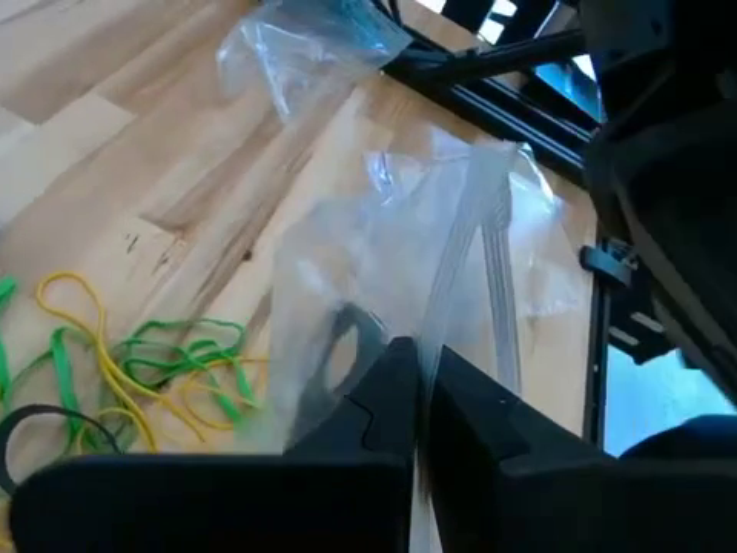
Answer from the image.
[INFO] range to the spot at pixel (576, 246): 48.4 centimetres
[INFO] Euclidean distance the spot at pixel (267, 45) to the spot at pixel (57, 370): 35.6 centimetres
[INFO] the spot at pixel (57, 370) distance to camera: 26.2 centimetres
